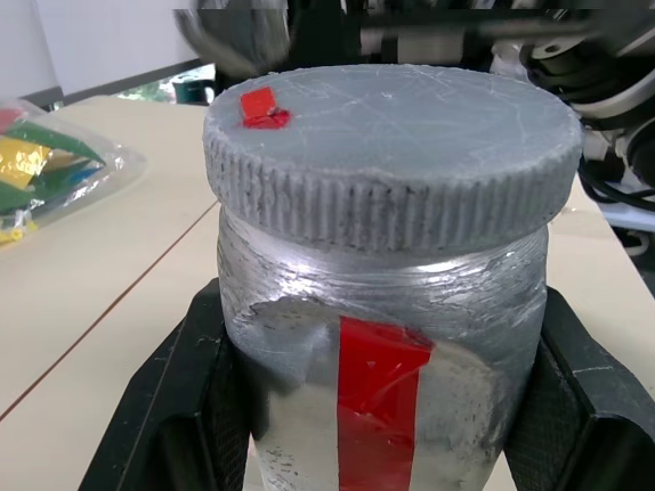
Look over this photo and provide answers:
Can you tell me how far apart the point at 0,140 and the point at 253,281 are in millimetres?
405

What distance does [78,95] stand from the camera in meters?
0.79

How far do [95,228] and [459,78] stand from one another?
0.40 m

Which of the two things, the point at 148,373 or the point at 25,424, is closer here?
the point at 148,373

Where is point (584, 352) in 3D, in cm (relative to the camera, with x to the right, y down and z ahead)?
(3.7, 1.6, 6.5)

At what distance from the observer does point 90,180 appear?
1.302ft

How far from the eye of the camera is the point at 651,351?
28.3cm

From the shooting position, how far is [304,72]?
7.8cm

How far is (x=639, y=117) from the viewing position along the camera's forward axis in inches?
9.35

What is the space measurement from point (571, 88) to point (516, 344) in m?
0.23

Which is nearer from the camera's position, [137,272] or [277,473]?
[277,473]

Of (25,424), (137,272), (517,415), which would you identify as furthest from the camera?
(137,272)

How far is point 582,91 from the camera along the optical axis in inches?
9.36

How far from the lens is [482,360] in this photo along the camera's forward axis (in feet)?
0.20

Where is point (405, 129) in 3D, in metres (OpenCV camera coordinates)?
(0.010, -0.015, 0.059)

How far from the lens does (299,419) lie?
0.07m

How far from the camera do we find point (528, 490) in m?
0.07

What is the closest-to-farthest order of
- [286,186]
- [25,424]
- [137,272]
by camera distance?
[286,186] → [25,424] → [137,272]

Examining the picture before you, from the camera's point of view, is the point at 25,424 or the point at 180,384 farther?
the point at 25,424

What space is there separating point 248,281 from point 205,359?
0.045 ft

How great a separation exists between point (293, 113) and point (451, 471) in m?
0.06

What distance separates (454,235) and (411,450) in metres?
0.03

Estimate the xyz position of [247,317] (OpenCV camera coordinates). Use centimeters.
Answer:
(-1.1, 1.0, 6.3)
